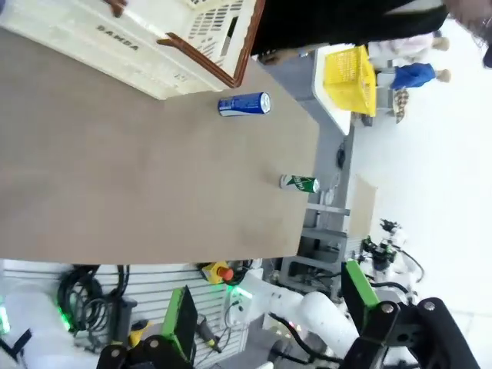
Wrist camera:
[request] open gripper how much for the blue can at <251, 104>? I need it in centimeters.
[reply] about 4.8 centimeters
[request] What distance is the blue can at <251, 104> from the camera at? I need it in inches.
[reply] about 24.3 inches
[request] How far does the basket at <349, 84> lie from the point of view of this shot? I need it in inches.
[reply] about 44.4 inches
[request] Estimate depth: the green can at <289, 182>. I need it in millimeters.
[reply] about 956 millimeters
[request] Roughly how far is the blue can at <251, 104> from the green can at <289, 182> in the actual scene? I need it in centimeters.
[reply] about 40.4 centimeters
